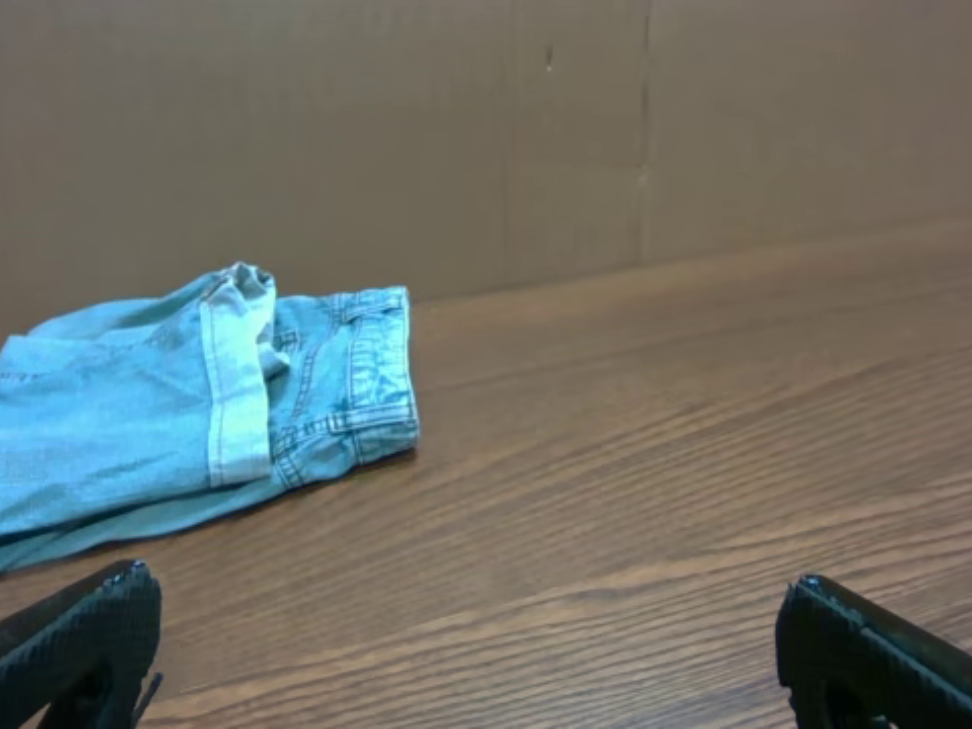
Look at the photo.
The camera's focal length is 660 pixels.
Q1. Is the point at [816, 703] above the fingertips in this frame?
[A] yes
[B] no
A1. B

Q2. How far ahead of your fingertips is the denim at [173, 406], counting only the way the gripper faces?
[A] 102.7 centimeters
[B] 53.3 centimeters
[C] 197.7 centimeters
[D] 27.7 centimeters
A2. D

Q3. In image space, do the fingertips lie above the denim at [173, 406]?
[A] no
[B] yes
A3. A

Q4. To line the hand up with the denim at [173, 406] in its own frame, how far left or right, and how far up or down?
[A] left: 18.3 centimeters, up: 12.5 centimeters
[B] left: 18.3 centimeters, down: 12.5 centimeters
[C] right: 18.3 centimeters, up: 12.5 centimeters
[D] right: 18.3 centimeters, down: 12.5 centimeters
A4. B

